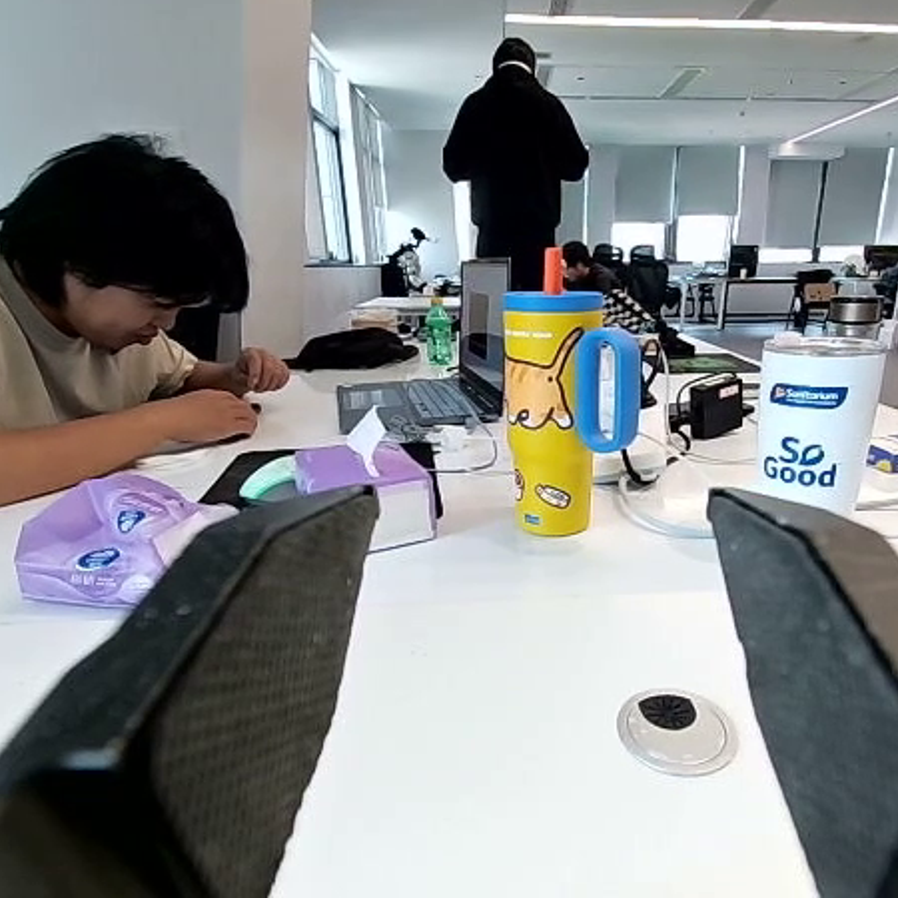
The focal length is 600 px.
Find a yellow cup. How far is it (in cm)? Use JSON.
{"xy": [555, 338], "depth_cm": 48.5}
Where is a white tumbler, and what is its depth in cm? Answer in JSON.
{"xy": [823, 380], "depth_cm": 44.2}
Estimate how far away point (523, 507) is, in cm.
54.9
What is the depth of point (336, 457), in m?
0.54
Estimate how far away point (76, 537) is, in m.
0.43
